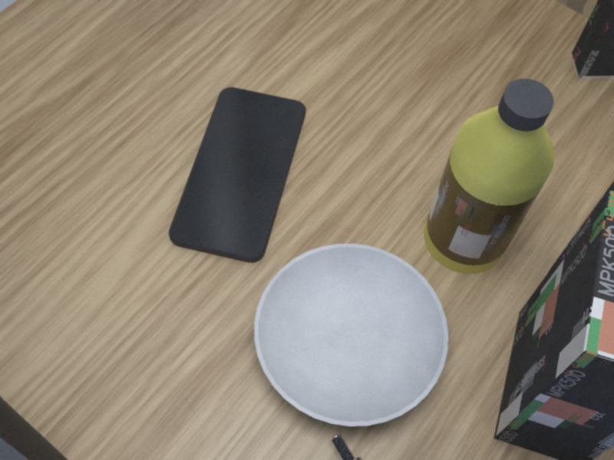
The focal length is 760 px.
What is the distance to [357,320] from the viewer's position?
56.4 cm

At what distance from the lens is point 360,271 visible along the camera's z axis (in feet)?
1.882

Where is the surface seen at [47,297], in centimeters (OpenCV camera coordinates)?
(-19.4, 5.1, 56.7)

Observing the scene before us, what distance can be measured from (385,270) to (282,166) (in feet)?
0.412

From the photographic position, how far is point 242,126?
64.0cm

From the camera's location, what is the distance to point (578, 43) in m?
0.687

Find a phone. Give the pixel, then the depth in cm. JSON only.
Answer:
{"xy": [239, 175], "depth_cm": 61.6}

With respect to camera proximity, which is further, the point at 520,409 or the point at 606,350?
the point at 520,409

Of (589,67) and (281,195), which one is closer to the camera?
(281,195)

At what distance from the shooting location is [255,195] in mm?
608

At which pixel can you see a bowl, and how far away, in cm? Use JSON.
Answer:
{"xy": [351, 334], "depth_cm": 55.8}

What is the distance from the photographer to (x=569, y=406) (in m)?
0.438

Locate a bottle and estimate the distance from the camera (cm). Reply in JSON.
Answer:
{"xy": [491, 179], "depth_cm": 48.3}

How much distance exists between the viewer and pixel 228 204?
0.603 meters

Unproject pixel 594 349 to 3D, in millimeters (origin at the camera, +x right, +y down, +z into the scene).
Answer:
(142, 59, 375)

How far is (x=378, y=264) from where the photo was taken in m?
0.570

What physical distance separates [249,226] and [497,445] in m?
0.243

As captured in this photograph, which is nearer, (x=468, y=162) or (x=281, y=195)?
(x=468, y=162)

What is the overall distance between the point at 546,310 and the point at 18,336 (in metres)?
0.369

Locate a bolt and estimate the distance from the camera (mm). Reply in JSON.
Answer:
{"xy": [343, 448], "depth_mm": 511}

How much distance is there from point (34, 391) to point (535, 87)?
391 millimetres
